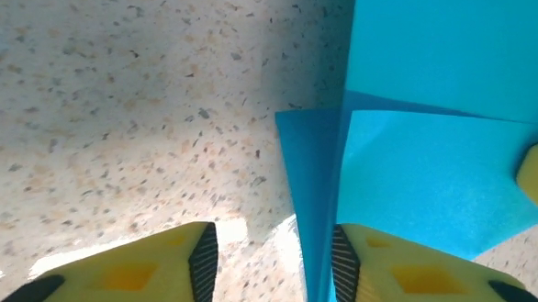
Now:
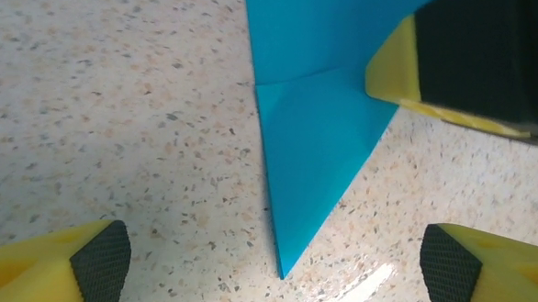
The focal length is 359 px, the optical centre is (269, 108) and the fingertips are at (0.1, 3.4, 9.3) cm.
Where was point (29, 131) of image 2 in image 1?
[43, 68]
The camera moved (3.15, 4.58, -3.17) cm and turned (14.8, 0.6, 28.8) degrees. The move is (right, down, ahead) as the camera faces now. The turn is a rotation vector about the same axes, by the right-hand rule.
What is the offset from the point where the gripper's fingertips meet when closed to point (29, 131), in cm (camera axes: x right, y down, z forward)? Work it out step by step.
In image 1: (43, 68)
Lens distortion: small
Without the rotation = (43, 68) rotated by (-14.8, -0.6, -28.8) degrees = (60, 279)
Disparity in y = 279 - 131 = 148 px
Pixels from centre = 279 - 108 = 171 px
Depth = (focal length * move down - pixels from centre * move ahead) / disparity = (359 * 4.58 - 171 * (-3.17)) / 148 = (1644.22 - (-542.07)) / 148 = 2186.29 / 148 = 14.8 cm
Right of the camera: about -10.1 cm
Down from the camera: about 1.0 cm
Offset = (right, down, depth) - fingertips = (-10.1, 1.0, 14.8) - (0.1, 3.4, 9.3) = (-10.2, -2.4, 5.5) cm
Between the fingers? no
